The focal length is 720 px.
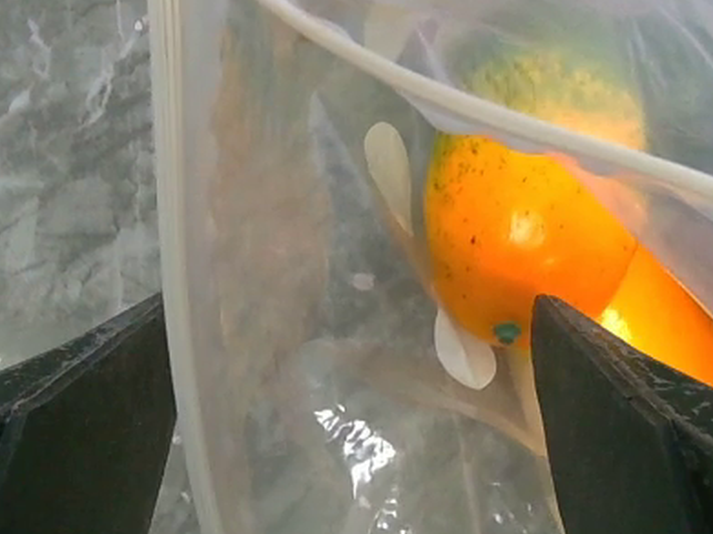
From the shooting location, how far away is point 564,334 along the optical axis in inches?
5.09

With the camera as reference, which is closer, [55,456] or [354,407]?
[55,456]

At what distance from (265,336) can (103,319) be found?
0.152ft

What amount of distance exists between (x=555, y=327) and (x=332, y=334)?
10.2cm

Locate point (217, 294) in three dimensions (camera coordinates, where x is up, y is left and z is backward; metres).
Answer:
(-0.008, 0.041, -0.215)

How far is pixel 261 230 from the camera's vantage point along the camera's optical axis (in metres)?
0.23

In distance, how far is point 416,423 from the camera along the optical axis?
0.23m

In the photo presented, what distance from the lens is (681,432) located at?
83 millimetres

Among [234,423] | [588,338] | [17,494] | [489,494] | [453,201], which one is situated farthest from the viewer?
[489,494]

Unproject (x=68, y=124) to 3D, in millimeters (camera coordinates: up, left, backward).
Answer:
(42, 85, -211)

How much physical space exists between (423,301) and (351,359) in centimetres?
3.4

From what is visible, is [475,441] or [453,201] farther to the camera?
[475,441]

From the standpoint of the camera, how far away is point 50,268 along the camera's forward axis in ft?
0.65

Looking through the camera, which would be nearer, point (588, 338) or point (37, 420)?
point (37, 420)

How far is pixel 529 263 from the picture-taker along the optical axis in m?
0.18

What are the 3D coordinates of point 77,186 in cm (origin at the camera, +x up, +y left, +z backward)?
(2.3, 8.0, -20.7)

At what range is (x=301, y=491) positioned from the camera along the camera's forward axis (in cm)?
20.9

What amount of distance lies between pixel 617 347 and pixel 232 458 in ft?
0.40

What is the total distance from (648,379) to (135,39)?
19.1 centimetres

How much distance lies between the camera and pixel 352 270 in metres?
0.23

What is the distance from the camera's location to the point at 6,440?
85 mm

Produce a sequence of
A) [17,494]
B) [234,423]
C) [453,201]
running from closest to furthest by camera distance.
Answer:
1. [17,494]
2. [453,201]
3. [234,423]

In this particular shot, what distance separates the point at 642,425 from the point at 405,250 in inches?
6.25
